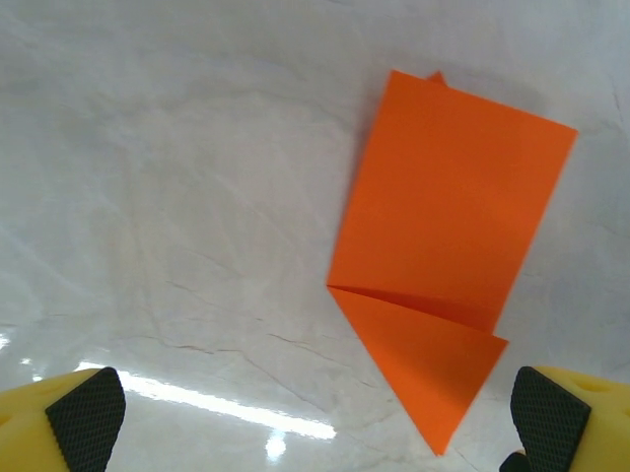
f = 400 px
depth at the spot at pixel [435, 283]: 206 millimeters
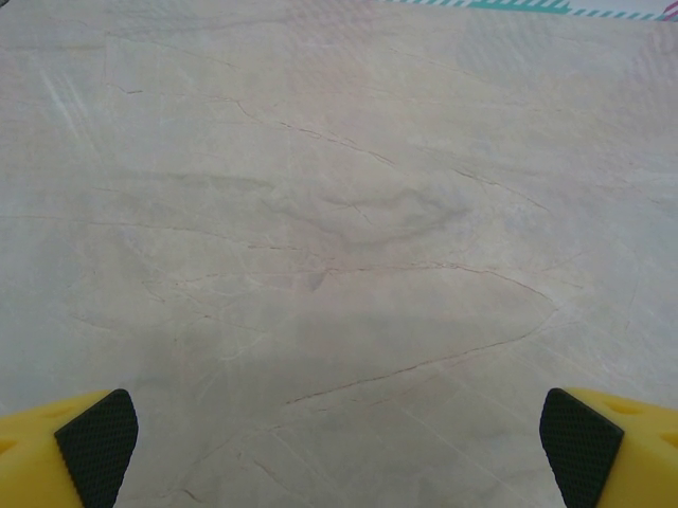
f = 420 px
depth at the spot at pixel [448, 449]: 139 millimeters
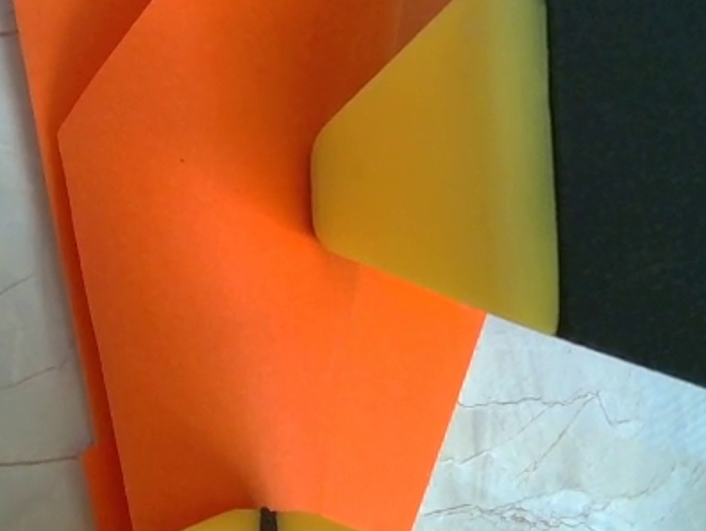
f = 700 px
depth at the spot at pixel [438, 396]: 142 millimeters
